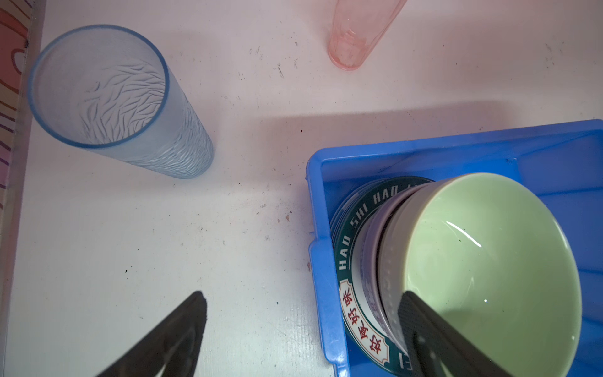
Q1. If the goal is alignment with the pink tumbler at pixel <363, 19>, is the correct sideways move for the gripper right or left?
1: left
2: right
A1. 2

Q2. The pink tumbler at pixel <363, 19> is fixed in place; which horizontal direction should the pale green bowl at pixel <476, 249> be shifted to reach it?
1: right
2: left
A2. 2

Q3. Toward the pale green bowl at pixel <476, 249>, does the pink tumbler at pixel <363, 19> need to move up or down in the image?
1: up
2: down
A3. 2

